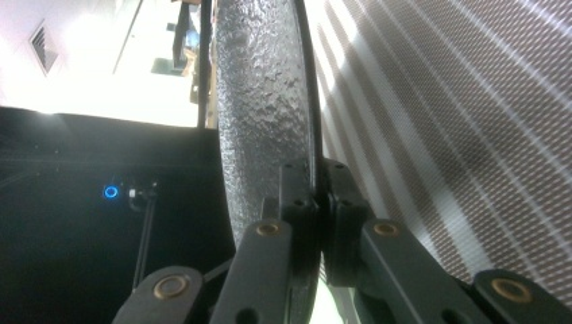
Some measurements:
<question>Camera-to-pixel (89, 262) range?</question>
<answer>About 5.2 feet.</answer>
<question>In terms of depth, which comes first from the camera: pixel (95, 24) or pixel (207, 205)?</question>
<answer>Pixel (207, 205) is closest.</answer>
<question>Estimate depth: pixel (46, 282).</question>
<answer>It's about 4.9 feet away.</answer>
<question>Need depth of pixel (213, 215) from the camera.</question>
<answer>Depth: 5.6 feet.</answer>
